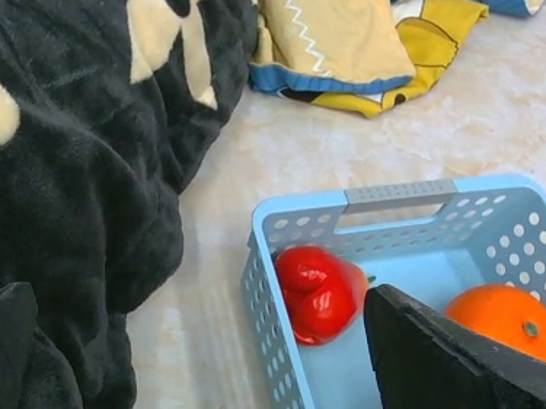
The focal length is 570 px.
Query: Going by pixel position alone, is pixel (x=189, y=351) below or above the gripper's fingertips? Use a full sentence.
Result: In the picture, pixel (x=189, y=351) is below the gripper's fingertips.
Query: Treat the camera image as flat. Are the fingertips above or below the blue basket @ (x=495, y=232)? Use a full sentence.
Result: In the camera image, the fingertips are below the blue basket @ (x=495, y=232).
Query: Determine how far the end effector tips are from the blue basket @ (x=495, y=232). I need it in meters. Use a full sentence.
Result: The distance from the fingertips to the blue basket @ (x=495, y=232) is 0.346 meters.
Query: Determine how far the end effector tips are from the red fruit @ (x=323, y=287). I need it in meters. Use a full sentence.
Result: The distance from the fingertips to the red fruit @ (x=323, y=287) is 0.217 meters.
